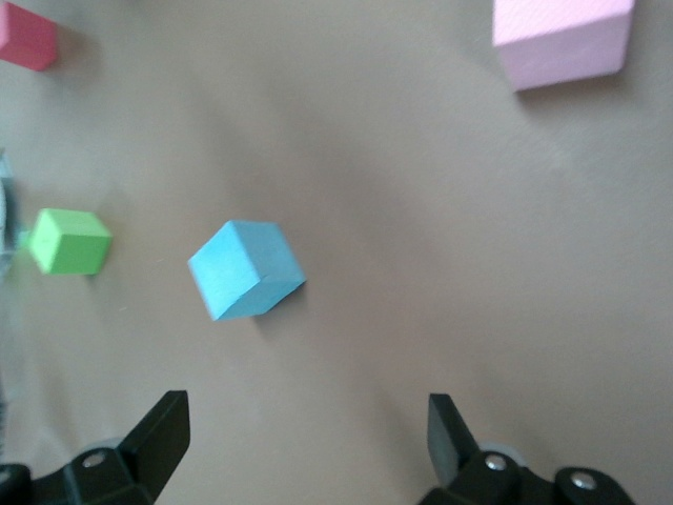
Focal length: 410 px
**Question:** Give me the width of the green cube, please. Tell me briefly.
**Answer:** The width across the green cube works out to 3.8 inches.

